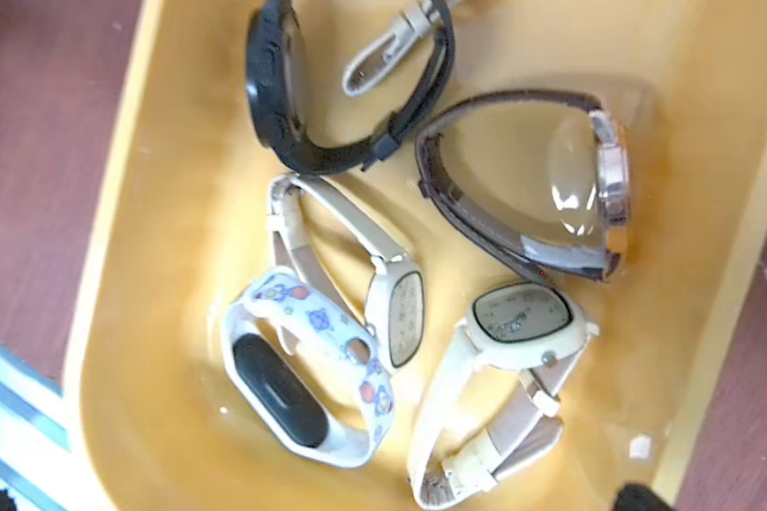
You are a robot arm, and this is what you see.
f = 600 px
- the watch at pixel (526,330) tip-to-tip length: 7 centimeters
